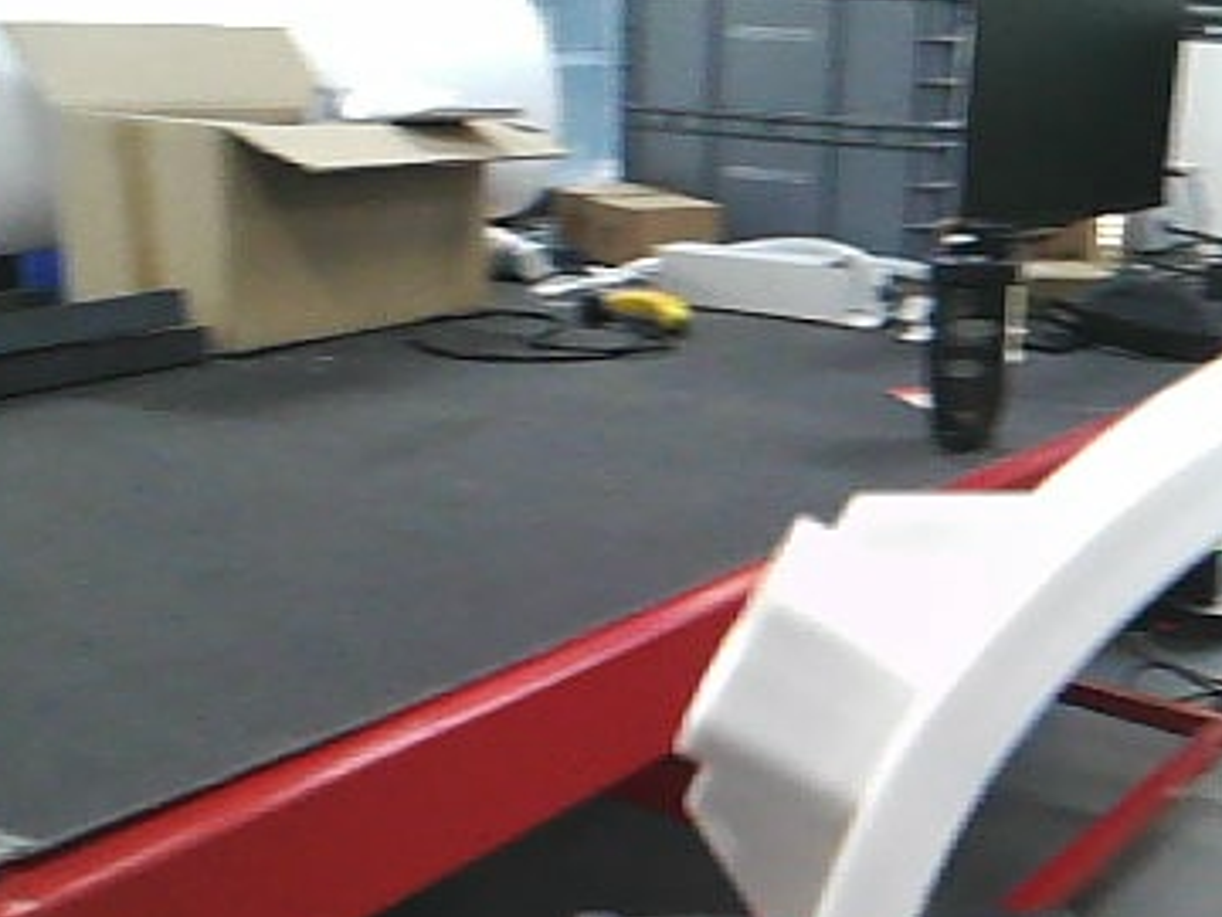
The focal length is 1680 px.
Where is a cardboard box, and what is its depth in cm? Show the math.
Position in the image: (612, 222)
Edge pixels: (558, 222), (721, 222)
Size in the image = 721 - 558 = 163 px
Real size ~ 29.2 cm
Distance = focal length * real size / size in the image = 1680 * 29.2 / 163 = 301.0 cm
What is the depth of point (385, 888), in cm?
86.7
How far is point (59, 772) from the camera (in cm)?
81.6
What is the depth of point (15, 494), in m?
1.043
